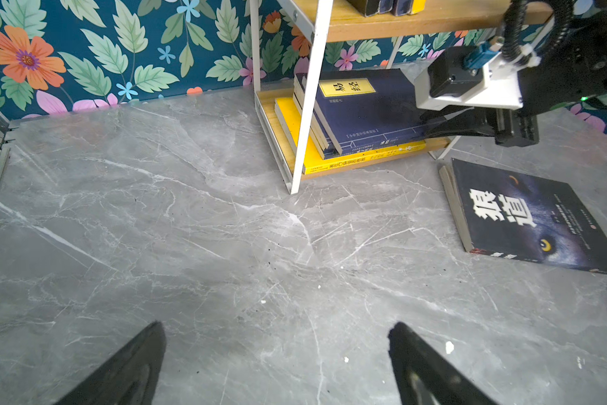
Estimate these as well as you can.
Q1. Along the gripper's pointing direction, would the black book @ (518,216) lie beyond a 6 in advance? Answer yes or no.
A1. Yes.

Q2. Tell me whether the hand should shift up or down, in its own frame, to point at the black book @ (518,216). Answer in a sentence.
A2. For pointing at the black book @ (518,216), the required vertical shift in the end effector's frame is down.

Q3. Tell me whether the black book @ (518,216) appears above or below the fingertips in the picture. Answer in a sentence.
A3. In the picture, the black book @ (518,216) is above the fingertips.

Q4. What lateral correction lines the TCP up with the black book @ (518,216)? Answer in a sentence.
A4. I need to move sideways to line up with the black book @ (518,216), and the move is 36.2 cm right.

